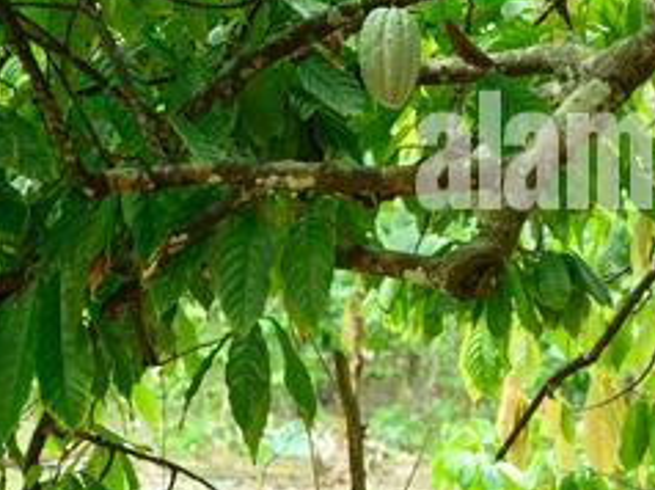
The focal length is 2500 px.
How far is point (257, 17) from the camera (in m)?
4.329
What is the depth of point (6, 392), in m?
3.790
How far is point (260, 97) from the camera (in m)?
4.185
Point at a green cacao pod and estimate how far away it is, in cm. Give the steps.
Position in the image: (389, 56)
Edge pixels: (389, 9), (392, 105)
Span in pixels = sqrt((392 - 389)^2 + (105 - 9)^2) = 96 px
Physical span: about 15.4 cm
Depth = focal length * physical span / span in pixels = 2500 * 15.4 / 96 = 401.0 cm
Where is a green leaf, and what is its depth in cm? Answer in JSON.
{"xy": [9, 361], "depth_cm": 379.0}
